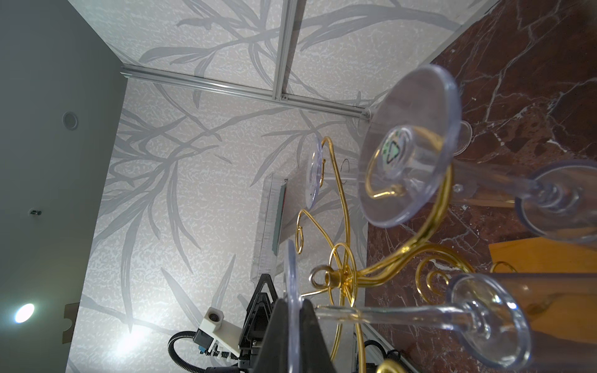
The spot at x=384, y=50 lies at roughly 58.2 centimetres from the camera.
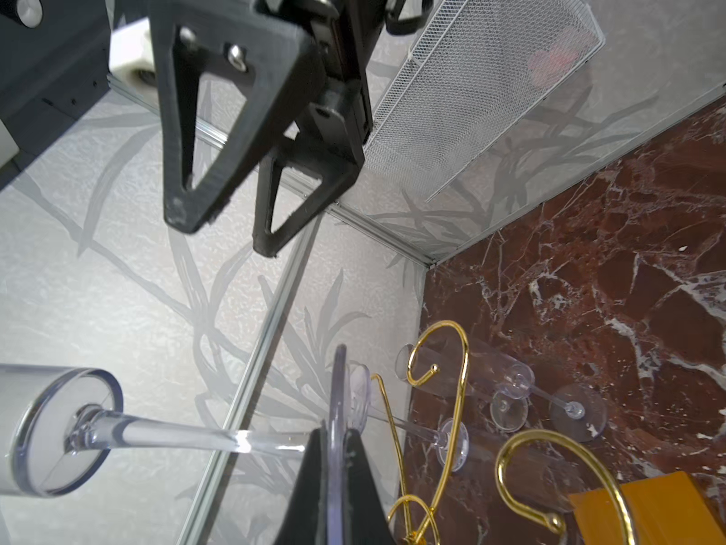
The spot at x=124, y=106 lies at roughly 69.7 centimetres from the camera.
